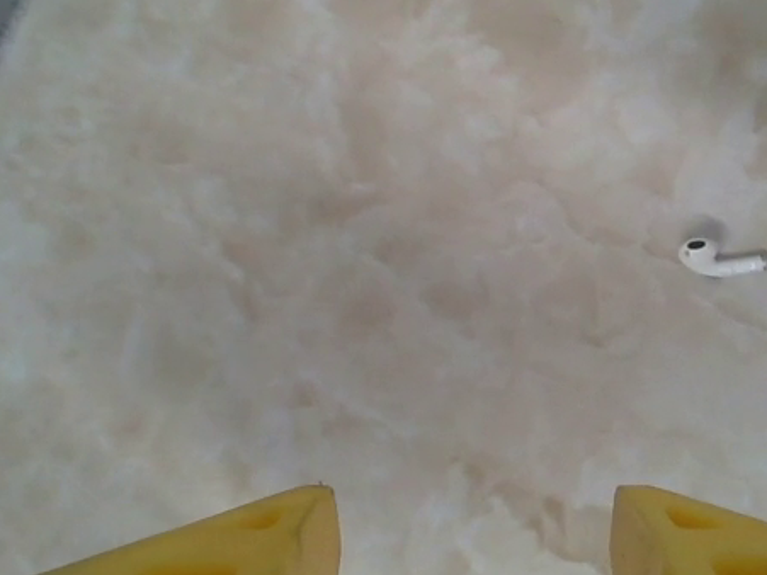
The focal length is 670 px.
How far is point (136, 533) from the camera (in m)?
0.351
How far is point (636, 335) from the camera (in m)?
0.271
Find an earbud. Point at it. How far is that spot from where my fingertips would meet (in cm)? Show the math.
Where the fingertips would meet: pixel (475, 518), depth ≈ 9.3 cm
Earbud: pixel (699, 254), depth ≈ 26.5 cm
Ahead = object depth - fingertip depth = 26.5 - 9.3 = 17.2 cm
Right of the fingertips ≈ 9.0 cm
Down from the fingertips ≈ -4.0 cm
Straight-line distance = sqrt(ahead^2 + right^2 + down^2) = sqrt(17.2^2 + 9.0^2 + (-4.0)^2) = 19.8 cm
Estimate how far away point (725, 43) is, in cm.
27.9
